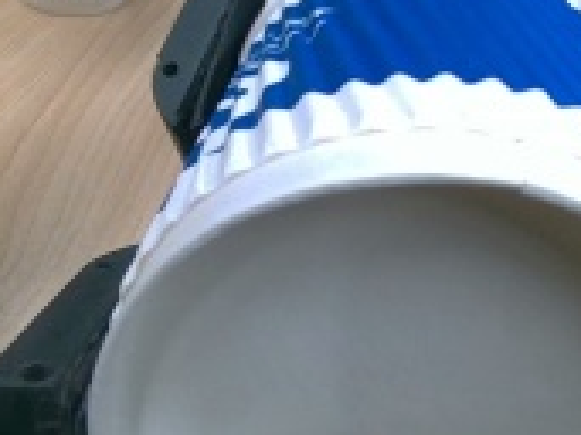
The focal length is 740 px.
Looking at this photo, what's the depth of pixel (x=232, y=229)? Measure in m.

0.063 m

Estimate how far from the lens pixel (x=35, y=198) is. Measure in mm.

280 mm

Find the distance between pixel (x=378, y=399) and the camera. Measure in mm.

70 mm

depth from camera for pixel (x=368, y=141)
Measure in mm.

61 mm

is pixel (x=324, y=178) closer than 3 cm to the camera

No

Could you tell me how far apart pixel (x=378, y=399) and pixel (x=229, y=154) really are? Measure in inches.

1.1 in

